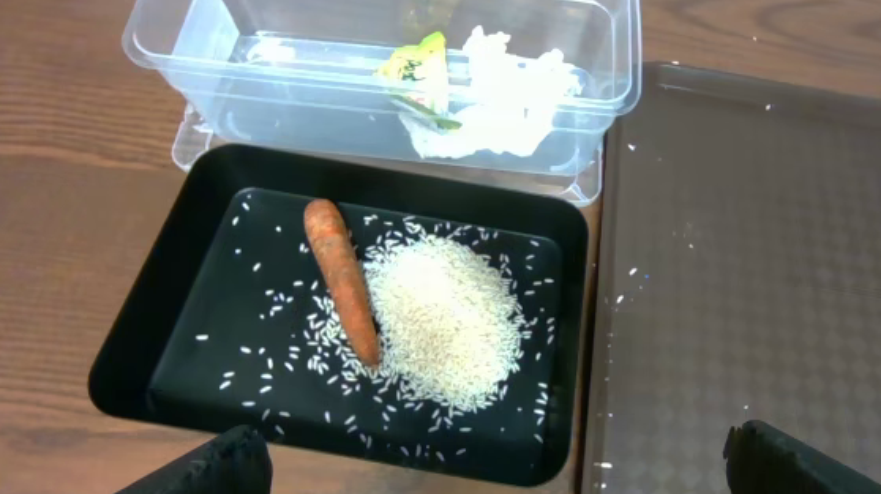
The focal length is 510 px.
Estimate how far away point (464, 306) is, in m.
0.351
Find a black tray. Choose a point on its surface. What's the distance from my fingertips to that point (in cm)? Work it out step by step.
Where the fingertips would meet: pixel (489, 449), depth ≈ 9.5 cm
Black tray: pixel (198, 297), depth ≈ 34.1 cm
Forward = object depth − fingertip depth = 34.1 − 9.5 = 24.6 cm
Right of the fingertips ≈ -19.8 cm
Down from the fingertips ≈ -1.4 cm
Total distance = √(forward² + right² + down²) = √(24.6² + (-19.8)² + (-1.4)²) = 31.6 cm
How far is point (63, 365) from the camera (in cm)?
32.1
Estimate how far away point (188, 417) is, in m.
0.310
